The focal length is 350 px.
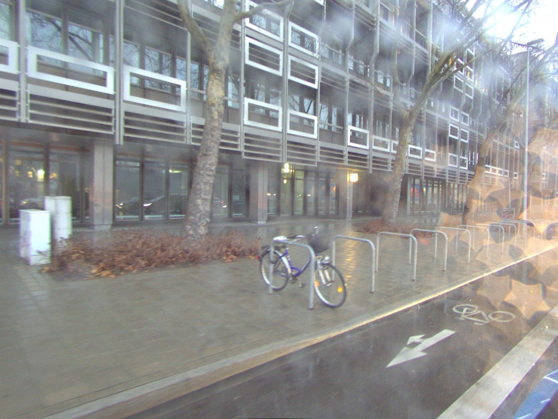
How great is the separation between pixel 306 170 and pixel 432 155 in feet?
43.2

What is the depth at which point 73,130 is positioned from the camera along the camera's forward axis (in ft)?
36.7

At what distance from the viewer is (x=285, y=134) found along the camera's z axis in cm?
1614

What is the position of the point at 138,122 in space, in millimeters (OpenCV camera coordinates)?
(-5129, -3054, 12633)

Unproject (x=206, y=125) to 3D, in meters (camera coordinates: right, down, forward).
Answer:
(-1.87, -2.08, 8.88)

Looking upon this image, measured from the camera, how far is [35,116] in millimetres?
10457

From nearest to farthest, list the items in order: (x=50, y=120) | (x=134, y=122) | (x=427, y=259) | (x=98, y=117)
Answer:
1. (x=427, y=259)
2. (x=50, y=120)
3. (x=98, y=117)
4. (x=134, y=122)

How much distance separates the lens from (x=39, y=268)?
646 cm

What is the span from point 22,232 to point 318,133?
539 inches

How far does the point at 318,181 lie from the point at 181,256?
17.7 metres

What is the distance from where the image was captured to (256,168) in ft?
57.0

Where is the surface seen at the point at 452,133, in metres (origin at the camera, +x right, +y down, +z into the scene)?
(15.02, -6.34, 30.06)

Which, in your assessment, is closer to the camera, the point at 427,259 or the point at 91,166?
the point at 427,259

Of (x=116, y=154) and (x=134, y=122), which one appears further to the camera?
(x=116, y=154)

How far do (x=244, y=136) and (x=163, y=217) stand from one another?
18.7 feet

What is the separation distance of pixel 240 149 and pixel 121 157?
672cm

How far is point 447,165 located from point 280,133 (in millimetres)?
19598

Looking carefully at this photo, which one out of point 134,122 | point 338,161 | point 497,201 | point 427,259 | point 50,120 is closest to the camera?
point 427,259

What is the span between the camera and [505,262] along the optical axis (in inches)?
357

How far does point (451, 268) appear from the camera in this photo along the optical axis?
7.92m

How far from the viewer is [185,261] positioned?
24.3ft

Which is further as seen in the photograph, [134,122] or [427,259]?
[134,122]

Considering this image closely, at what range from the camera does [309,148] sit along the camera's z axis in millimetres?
19027
